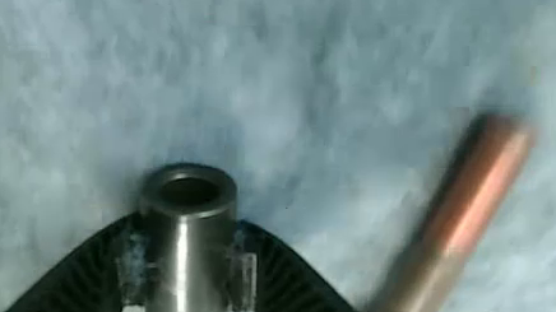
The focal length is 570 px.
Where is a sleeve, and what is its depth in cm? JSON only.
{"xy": [189, 268], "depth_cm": 11.2}
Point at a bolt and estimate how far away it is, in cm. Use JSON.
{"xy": [449, 232], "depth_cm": 12.8}
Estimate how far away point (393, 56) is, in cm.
11.7
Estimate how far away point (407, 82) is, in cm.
11.9
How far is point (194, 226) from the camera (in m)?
0.107
